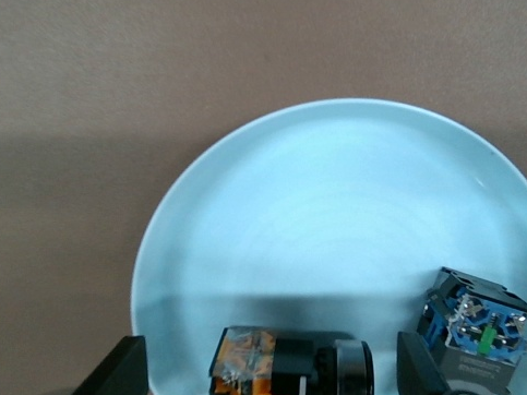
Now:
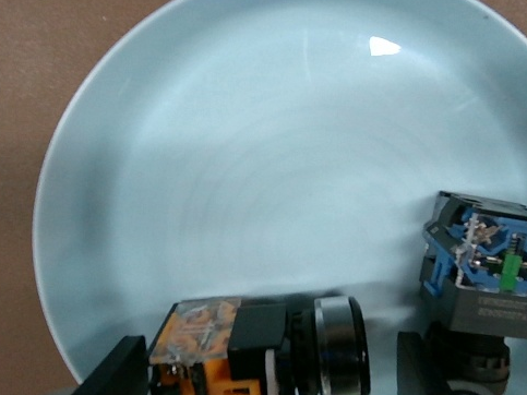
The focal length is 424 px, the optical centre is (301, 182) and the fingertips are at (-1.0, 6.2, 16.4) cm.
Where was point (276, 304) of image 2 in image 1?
[306, 339]
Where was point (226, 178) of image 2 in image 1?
[279, 238]
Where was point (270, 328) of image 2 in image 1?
[303, 360]
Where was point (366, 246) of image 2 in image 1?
[379, 301]
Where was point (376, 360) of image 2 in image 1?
[379, 392]
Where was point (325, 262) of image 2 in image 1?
[346, 310]
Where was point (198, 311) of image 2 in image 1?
[243, 337]
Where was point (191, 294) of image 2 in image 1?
[238, 321]
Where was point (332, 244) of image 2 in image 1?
[353, 297]
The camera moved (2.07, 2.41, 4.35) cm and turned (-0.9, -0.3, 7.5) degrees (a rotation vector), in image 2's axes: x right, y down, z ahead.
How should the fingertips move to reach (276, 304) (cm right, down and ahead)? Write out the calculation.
In image 1: (306, 339)
Lens distortion: small
With the camera's turn undone = (306, 339) rotated by (0.9, 0.3, -7.5) degrees = (328, 329)
Shift in x = 328 - 276 = 52 px
Pixels from centre = 328 - 301 = 27 px
Depth = (focal length * move right - pixels from centre * move ahead) / shift = (424 * 2.07 - 27 * 4.35) / 52 = (877.68 - 117.45) / 52 = 760.23 / 52 = 14.6 cm
Right of the camera = (x - centre x) * depth / focal length = (276 - 301) * 14.6 / 424 = -0.9 cm
Down from the camera = (y - centre y) * depth / focal length = (304 - 182) * 14.6 / 424 = 4.2 cm
Offset = (right, down, depth) - fingertips = (-0.9, 4.2, 14.6) - (-1.0, 6.2, 16.4) = (0.1, -2.0, -1.8) cm
Between the fingers? no
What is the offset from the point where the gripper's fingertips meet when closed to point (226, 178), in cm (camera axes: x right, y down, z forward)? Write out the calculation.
In image 1: (279, 238)
Lens distortion: small
With the camera's turn undone = (279, 238) rotated by (0.9, 0.3, -7.5) degrees = (288, 233)
Shift in x = 288 - 226 = 62 px
Pixels from centre = 288 - 301 = -13 px
Depth = (focal length * move right - pixels from centre * move ahead) / shift = (424 * 2.07 - (-13) * 4.35) / 62 = (877.68 - (-56.55)) / 62 = 934.23 / 62 = 15.1 cm
Right of the camera = (x - centre x) * depth / focal length = (226 - 301) * 15.1 / 424 = -2.7 cm
Down from the camera = (y - centre y) * depth / focal length = (178 - 182) * 15.1 / 424 = -0.1 cm
Offset = (right, down, depth) - fingertips = (-2.7, -0.1, 15.1) - (-1.0, 6.2, 16.4) = (-1.7, -6.3, -1.3) cm
Between the fingers? no
